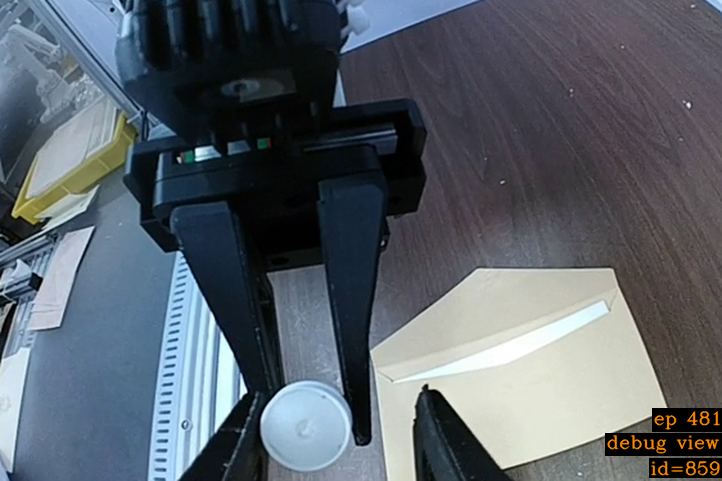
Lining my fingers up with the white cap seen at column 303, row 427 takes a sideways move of 0.7cm left.
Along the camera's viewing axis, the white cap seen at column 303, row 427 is 7.6cm out.
